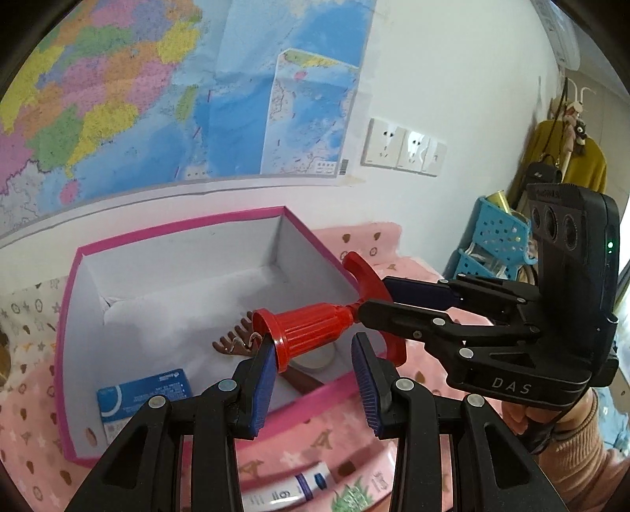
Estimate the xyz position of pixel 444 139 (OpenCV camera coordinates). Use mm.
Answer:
(285, -300, 423)

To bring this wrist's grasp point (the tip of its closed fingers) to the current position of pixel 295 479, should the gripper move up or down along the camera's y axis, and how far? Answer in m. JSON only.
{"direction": "down", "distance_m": 0.145}

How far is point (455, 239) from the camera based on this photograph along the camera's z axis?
743 millimetres

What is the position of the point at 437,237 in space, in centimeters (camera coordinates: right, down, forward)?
(36.5, -11.2, 66.3)

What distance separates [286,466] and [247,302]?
0.685 feet

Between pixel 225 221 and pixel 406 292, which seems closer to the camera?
pixel 406 292

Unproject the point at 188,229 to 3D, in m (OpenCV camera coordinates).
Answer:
(-0.154, -0.055, 0.262)

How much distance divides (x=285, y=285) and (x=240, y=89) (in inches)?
10.81

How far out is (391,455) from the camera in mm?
180

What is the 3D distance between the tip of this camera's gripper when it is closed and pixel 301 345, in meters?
0.02

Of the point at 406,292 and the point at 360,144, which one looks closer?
the point at 406,292

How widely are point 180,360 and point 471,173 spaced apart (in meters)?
0.79

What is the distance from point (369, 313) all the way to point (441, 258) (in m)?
0.76

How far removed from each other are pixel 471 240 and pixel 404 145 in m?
0.64

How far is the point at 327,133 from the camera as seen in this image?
0.31 meters

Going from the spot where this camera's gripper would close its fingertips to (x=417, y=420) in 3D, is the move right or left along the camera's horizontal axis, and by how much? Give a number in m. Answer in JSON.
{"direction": "right", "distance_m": 0.030}

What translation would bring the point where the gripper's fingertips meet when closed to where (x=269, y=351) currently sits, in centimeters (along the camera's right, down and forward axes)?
(-1.9, -0.3, -3.3)

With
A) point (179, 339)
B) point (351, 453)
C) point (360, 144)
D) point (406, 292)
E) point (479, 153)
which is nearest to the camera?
point (406, 292)

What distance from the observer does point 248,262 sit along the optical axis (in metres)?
0.35

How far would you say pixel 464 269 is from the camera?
2.547 ft

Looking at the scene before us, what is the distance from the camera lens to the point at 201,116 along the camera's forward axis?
21.6 cm

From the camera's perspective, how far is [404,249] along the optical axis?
60.2 cm

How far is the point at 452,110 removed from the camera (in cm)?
37.8

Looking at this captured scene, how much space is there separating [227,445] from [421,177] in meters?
0.55

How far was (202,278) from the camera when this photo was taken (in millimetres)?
320

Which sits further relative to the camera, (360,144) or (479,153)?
(479,153)

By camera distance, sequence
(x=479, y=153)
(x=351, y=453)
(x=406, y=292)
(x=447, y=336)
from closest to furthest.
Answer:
(x=447, y=336) < (x=406, y=292) < (x=351, y=453) < (x=479, y=153)
